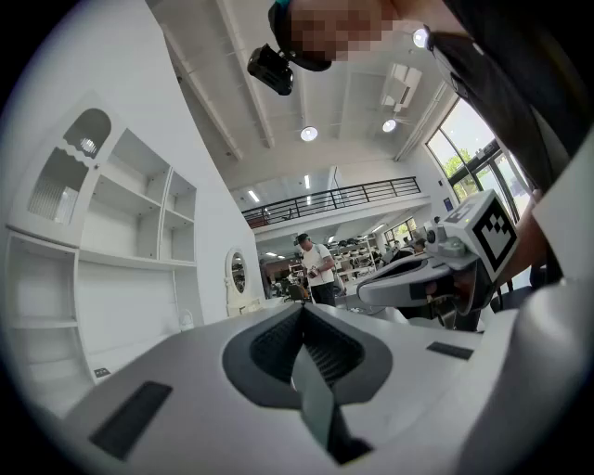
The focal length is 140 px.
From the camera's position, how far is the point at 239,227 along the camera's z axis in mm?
2406

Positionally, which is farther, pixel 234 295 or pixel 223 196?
pixel 223 196

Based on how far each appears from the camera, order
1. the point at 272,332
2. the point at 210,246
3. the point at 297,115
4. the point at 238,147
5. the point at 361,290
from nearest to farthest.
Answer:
the point at 272,332 < the point at 361,290 < the point at 210,246 < the point at 297,115 < the point at 238,147

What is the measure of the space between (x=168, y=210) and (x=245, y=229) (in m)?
2.002

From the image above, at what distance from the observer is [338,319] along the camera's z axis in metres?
0.077

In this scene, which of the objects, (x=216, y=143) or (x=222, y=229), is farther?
(x=216, y=143)

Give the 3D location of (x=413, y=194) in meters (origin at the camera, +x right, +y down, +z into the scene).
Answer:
(4.503, -1.608, 4.443)

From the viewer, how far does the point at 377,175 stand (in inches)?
191.87

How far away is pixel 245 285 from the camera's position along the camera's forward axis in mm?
1976

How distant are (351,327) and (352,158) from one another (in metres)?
5.893

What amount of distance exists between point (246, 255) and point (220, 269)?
34.24 inches

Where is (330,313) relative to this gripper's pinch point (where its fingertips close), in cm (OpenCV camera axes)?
(1.5, 0.0, -2.2)

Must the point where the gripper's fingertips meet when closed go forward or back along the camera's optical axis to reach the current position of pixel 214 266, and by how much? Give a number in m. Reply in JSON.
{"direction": "forward", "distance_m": 1.291}

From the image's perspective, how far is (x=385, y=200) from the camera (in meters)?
4.524

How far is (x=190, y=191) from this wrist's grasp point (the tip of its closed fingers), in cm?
130.9

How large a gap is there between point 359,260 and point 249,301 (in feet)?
13.717

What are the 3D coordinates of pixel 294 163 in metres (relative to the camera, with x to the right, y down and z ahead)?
(-0.115, -2.580, 4.703)

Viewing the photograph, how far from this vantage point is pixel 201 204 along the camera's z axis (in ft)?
4.515

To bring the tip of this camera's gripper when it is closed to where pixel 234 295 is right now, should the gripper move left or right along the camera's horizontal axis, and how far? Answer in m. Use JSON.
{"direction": "left", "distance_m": 0.782}

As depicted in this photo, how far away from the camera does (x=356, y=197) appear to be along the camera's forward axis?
484.8 centimetres

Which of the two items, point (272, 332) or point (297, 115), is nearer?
point (272, 332)

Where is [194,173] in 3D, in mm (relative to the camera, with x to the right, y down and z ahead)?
(-1150, -697, 1277)

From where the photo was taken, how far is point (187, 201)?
0.946 m

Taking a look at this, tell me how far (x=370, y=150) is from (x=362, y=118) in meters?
1.482

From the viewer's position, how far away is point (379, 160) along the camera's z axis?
5042 millimetres

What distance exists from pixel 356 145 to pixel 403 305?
6.304 m

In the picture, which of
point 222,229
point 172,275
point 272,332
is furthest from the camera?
point 222,229
